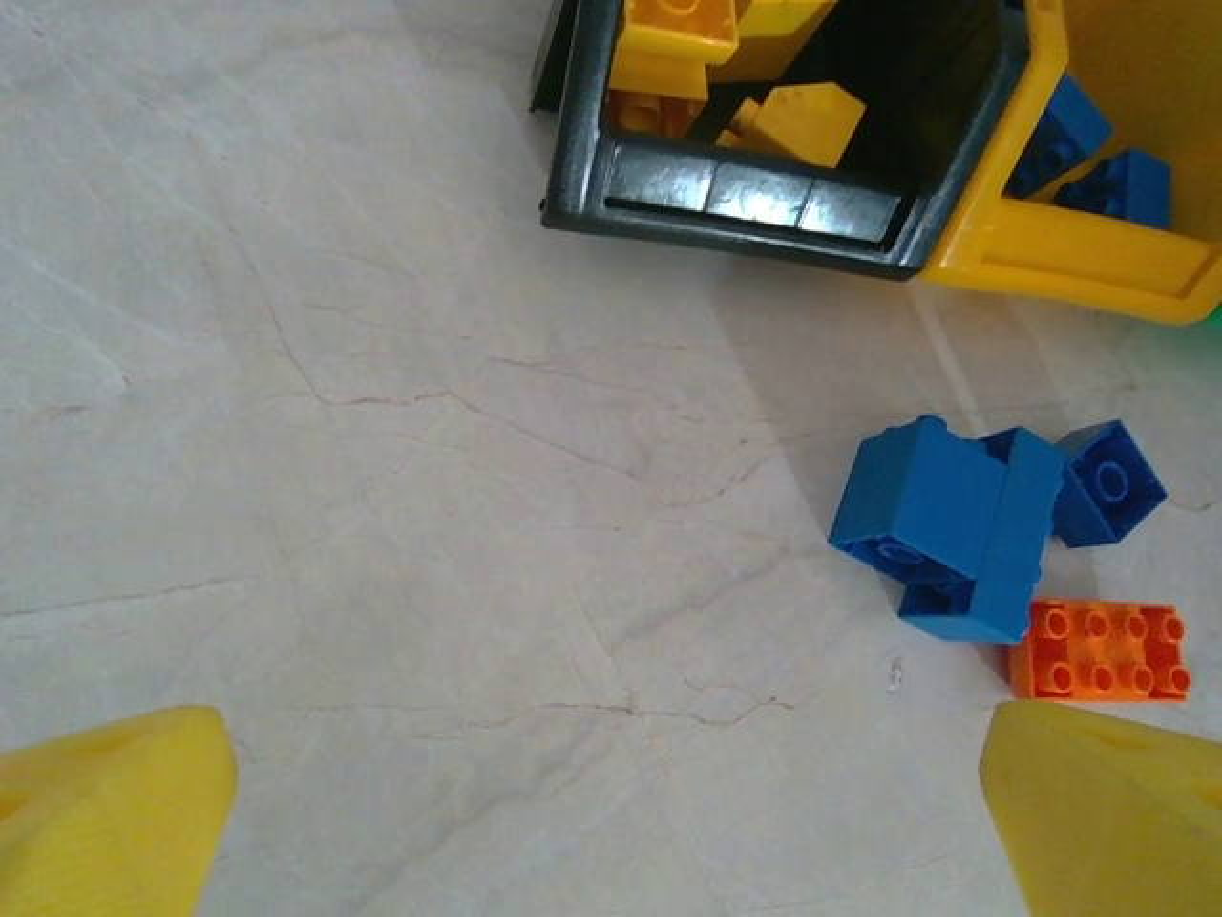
- Guess how far the orange-red brick at column 1096, row 648 is from the lens. [metres] Just the number.
= 0.237
- Could you tell me the width of the orange-red brick at column 1096, row 648? [metres] Just the number.
= 0.032
- How far does the camera sit from the small blue brick at column 1112, row 484? [metres] Just the number.
= 0.253
